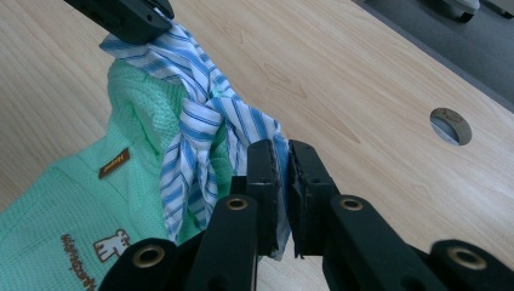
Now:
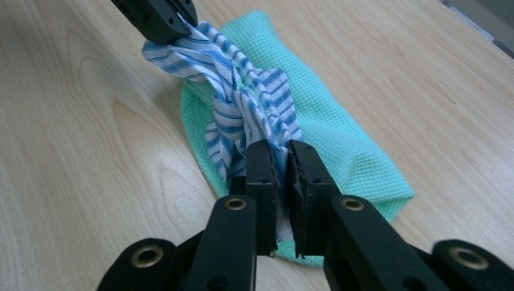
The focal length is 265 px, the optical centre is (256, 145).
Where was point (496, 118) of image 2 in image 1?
[405, 147]
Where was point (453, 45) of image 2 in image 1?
[368, 63]
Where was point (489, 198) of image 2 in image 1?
hidden
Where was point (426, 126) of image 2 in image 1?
hidden
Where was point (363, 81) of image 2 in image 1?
hidden
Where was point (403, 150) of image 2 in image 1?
hidden
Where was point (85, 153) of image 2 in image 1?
out of view
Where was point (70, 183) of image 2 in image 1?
out of view
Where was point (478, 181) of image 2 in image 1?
hidden
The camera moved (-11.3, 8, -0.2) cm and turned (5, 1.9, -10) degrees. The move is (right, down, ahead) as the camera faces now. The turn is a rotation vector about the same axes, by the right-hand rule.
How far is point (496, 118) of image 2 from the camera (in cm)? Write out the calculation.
Match in image 1: (405, 147)
Lens distortion: small
Without the rotation = (405, 147) rotated by (-5, -1.9, 10) degrees = (390, 195)
Parallax in x = 390 - 496 = -106 px
Pixels from centre = 390 - 256 = 134 px
Depth = (focal length · move right - pixels from centre · move ahead) / parallax = (265 · (-11.3) - 134 · (-0.2)) / (-106) = (-2994.5 - (-26.8)) / (-106) = -2967.7 / (-106) = 28.0 cm
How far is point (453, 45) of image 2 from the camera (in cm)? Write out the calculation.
Match in image 1: (368, 63)
Lens distortion: small
Without the rotation = (368, 63) rotated by (-5, -1.9, 10) degrees = (366, 108)
Parallax in x = 366 - 453 = -87 px
Pixels from centre = 366 - 256 = 110 px
Depth = (focal length · move right - pixels from centre · move ahead) / parallax = (265 · (-11.3) - 110 · (-0.2)) / (-87) = (-2994.5 - (-22)) / (-87) = -2972.5 / (-87) = 34.2 cm
